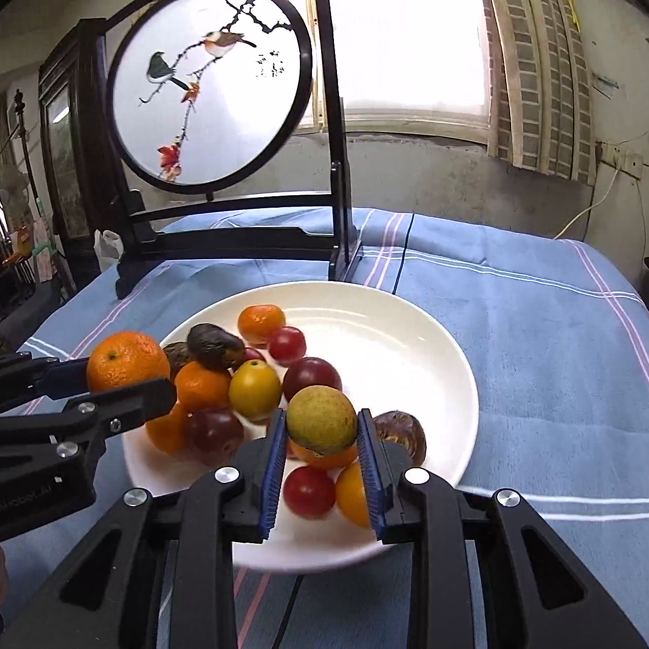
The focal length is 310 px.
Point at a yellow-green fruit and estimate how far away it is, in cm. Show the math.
Position in the image: (322, 420)
Edge pixels: (286, 420), (356, 420)
Size in the image = 356 - 286 = 70 px
Actual size ≈ 2.7 cm
Depth = focal length * actual size / size in the image = 310 * 2.7 / 70 = 12.0 cm
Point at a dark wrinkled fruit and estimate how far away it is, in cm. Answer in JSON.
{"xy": [397, 427], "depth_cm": 17.4}
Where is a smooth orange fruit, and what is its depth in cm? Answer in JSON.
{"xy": [128, 357], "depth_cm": 12.1}
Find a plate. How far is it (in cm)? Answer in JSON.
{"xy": [394, 357], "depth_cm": 24.9}
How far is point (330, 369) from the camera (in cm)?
20.3
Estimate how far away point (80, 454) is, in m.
0.063
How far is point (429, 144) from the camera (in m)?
0.764
